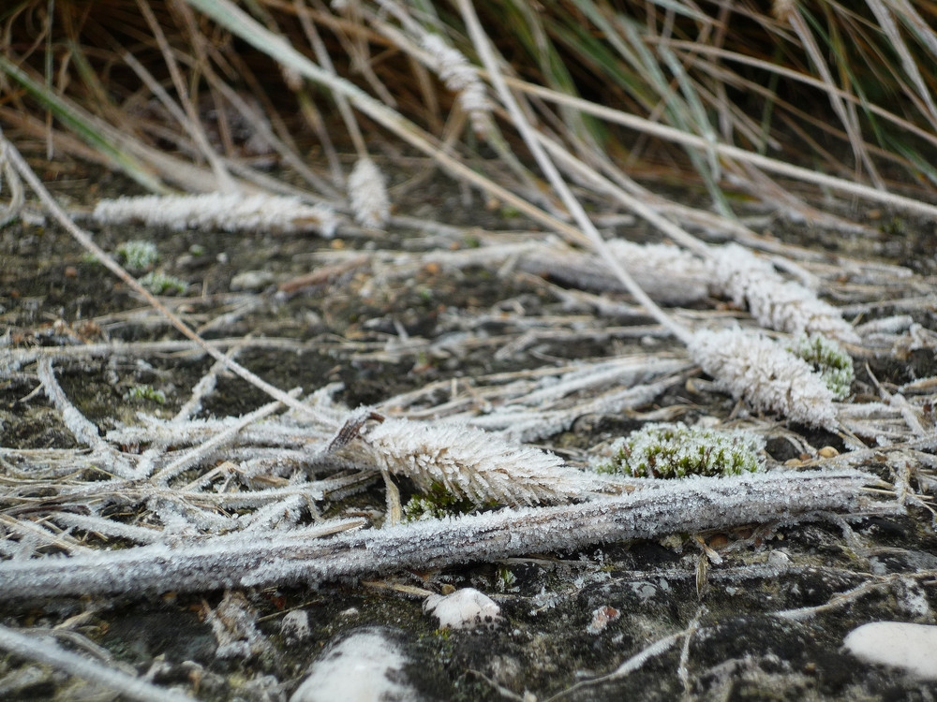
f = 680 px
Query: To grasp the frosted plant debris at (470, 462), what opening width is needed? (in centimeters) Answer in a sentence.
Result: The frosted plant debris at (470, 462) is approximately 1.2 centimeters in width.
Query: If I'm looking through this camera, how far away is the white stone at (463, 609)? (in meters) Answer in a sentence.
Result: The distance between the lens and the white stone at (463, 609) is 0.102 meters.
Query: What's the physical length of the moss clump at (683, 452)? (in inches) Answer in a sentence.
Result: Based on the photo, the length of the moss clump at (683, 452) is estimated at 1.2 inches.
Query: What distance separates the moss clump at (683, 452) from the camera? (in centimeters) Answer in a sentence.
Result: The moss clump at (683, 452) is at a depth of 12.4 centimeters.
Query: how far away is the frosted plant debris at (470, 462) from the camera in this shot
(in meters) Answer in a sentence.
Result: From the lens, the frosted plant debris at (470, 462) is about 0.112 meters away.
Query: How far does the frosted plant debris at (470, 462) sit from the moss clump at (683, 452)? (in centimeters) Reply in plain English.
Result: Straight-line distance, the moss clump at (683, 452) to the frosted plant debris at (470, 462): 4.1 centimeters.
